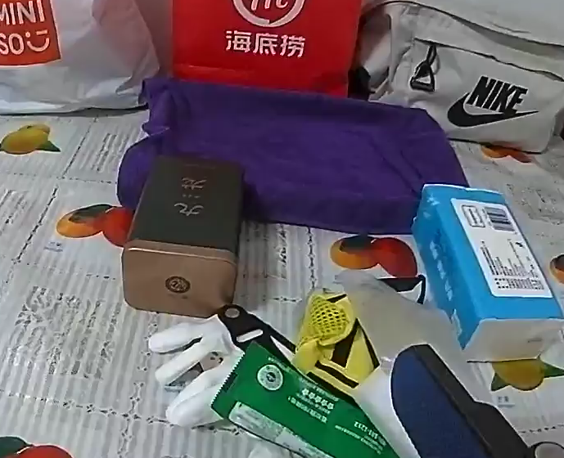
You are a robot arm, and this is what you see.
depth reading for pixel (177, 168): 0.402 meters
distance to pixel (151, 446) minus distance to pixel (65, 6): -0.164 meters
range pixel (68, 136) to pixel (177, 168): 0.205 meters
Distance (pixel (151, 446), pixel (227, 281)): 0.125 meters
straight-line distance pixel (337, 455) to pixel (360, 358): 0.064 meters
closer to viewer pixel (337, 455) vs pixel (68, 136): Pixel (337, 455)
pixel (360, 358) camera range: 0.312 meters
